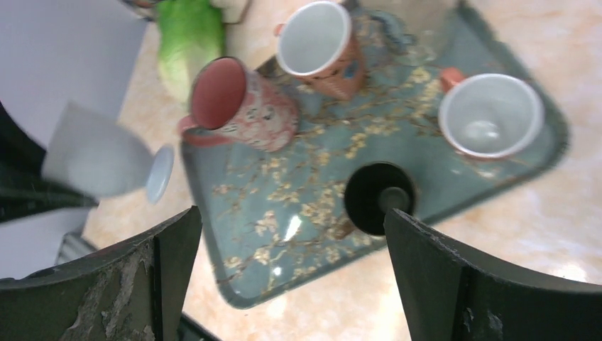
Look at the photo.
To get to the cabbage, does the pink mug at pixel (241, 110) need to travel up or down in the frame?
up
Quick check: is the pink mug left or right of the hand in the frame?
left
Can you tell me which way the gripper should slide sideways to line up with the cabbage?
left
